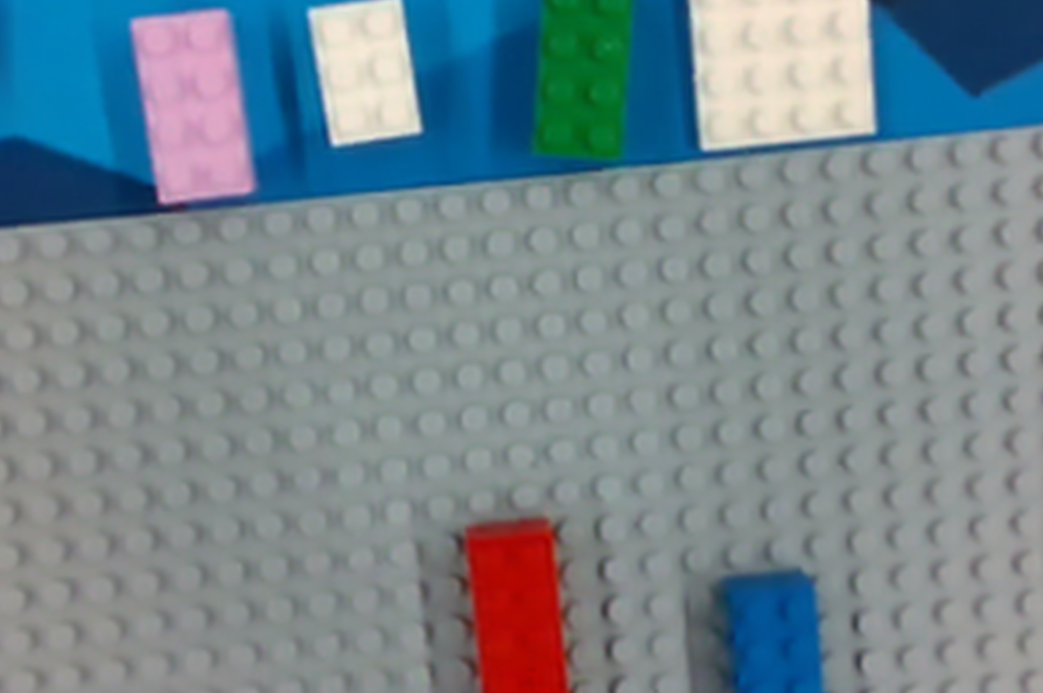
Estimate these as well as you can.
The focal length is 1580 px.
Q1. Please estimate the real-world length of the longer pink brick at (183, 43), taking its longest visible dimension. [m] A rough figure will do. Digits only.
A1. 0.03

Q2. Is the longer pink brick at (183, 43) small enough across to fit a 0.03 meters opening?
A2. Yep.

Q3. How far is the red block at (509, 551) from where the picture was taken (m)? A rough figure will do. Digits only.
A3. 0.29

